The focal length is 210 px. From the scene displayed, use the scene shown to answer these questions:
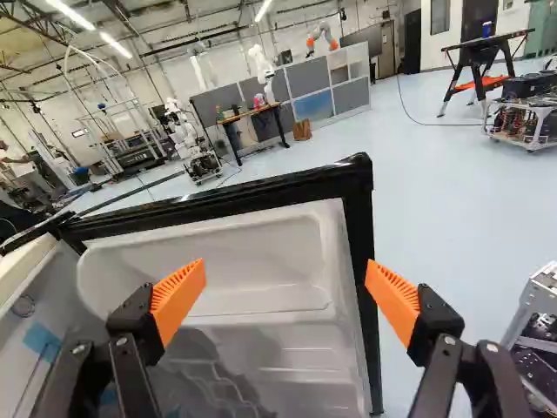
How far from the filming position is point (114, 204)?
3640 millimetres

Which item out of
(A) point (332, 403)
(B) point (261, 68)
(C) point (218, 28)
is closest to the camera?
(A) point (332, 403)

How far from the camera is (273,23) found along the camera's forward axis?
657.5 centimetres

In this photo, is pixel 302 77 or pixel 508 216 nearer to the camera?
pixel 508 216

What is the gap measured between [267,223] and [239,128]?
395.1cm

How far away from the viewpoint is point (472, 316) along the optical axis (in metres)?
0.821

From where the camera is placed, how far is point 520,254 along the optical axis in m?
0.986

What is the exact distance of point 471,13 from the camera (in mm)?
5281

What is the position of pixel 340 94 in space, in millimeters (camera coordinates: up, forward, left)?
(2446, 4097, -1057)

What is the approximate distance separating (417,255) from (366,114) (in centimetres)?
393.3

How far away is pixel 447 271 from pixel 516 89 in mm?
1782

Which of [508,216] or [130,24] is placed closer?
[508,216]

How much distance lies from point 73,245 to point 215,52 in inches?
324.97

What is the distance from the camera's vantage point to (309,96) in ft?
12.835

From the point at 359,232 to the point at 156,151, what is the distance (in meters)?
6.821

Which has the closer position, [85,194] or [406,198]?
[406,198]

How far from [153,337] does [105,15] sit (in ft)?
27.980

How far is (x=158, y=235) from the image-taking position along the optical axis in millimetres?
290

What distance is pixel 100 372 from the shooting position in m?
0.100

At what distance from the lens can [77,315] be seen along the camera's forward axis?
356mm

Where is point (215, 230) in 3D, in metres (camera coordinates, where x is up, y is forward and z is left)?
(-0.016, 0.269, 0.093)

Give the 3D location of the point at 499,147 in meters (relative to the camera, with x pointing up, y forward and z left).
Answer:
(0.643, 1.847, -1.933)

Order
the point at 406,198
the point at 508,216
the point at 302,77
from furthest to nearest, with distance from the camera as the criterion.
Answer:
the point at 302,77, the point at 406,198, the point at 508,216
